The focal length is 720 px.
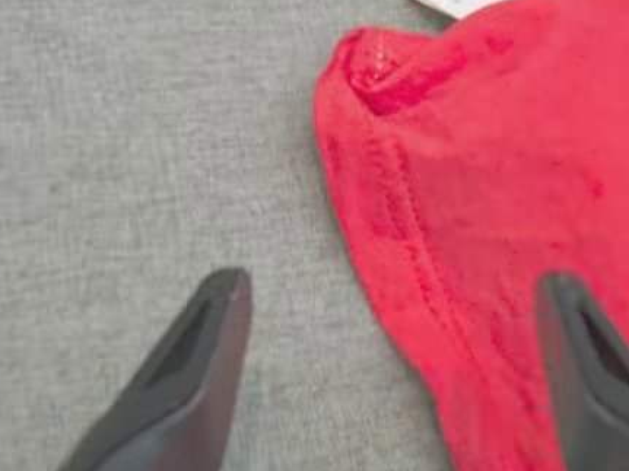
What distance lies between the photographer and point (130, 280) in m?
0.153

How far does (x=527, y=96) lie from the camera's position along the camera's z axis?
0.176m

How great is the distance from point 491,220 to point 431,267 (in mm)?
19

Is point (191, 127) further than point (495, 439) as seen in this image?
Yes

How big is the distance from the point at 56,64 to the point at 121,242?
0.154 ft

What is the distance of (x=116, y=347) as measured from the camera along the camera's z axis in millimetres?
148

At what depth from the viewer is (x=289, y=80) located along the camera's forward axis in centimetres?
17.8

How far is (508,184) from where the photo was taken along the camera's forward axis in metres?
0.169

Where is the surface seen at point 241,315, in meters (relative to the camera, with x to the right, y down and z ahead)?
(-0.010, 0.011, 0.099)

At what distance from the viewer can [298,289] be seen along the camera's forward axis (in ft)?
0.520

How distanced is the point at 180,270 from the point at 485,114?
0.269 feet

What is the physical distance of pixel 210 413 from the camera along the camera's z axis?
8.3cm

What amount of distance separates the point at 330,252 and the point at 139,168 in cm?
4.7

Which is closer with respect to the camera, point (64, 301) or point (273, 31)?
point (64, 301)

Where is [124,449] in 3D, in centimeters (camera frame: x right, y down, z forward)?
(-1.9, 2.2, 7.3)

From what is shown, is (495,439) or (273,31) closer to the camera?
(495,439)

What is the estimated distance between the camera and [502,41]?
0.601ft

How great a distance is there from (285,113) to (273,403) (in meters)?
0.070

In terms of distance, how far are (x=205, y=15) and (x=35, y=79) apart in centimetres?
4.4

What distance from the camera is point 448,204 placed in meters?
0.167

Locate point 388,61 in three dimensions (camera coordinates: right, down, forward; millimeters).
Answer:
(19, -44, 177)
